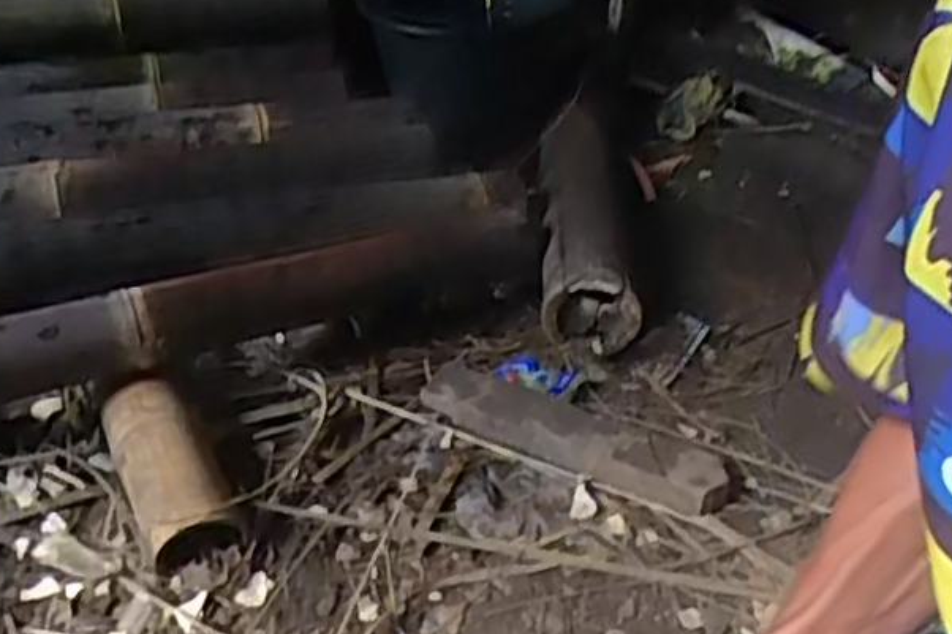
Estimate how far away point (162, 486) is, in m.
0.816
